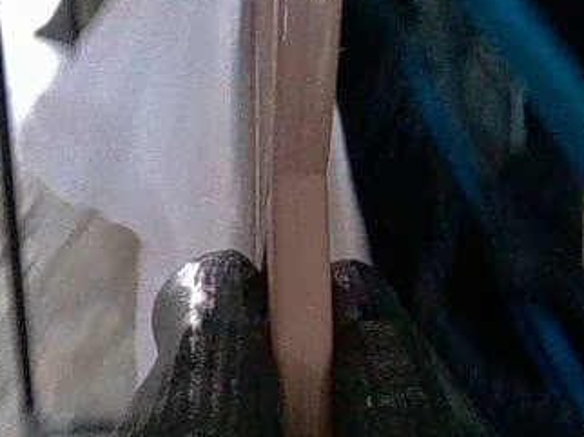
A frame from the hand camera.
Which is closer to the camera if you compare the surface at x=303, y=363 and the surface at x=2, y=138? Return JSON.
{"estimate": "surface at x=303, y=363"}
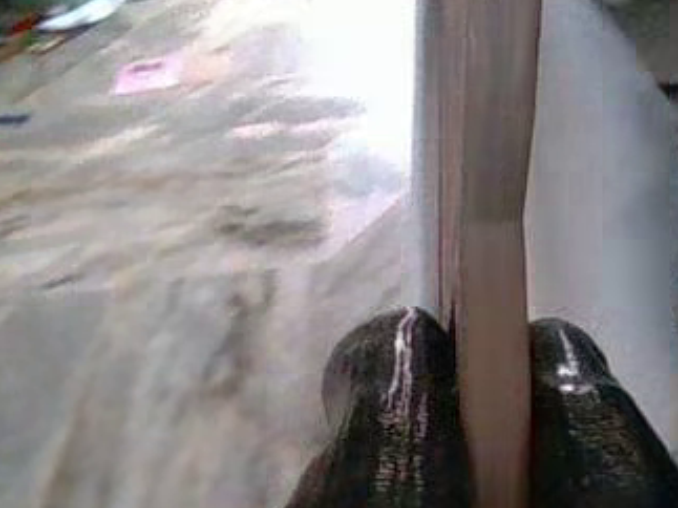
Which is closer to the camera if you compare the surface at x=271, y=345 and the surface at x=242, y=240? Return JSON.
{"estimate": "surface at x=271, y=345"}
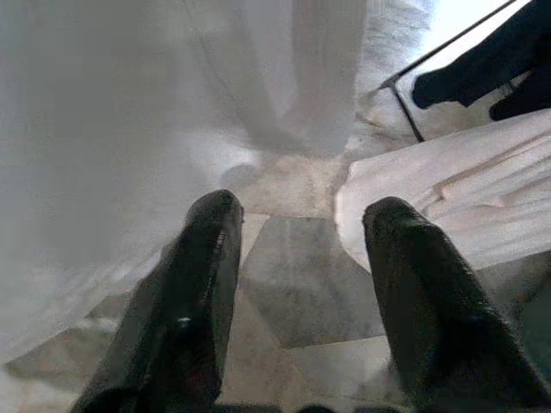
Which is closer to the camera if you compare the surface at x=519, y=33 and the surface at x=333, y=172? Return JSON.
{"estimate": "surface at x=519, y=33"}
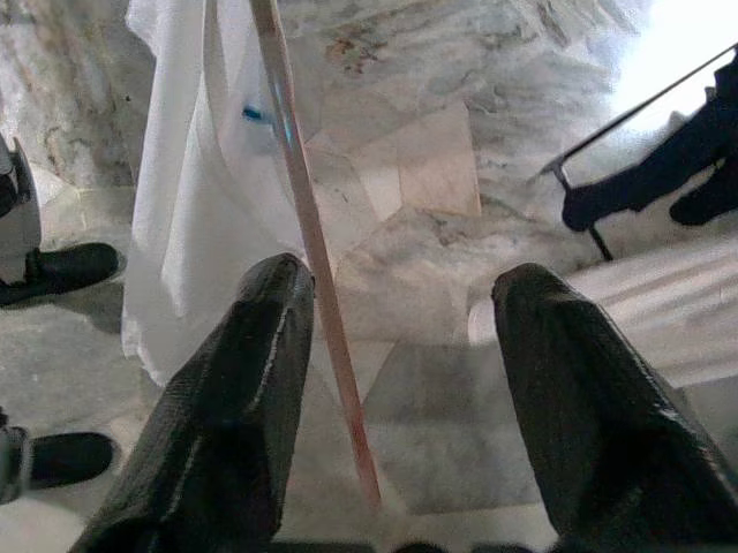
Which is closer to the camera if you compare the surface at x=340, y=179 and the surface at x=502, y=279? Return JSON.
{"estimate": "surface at x=502, y=279"}
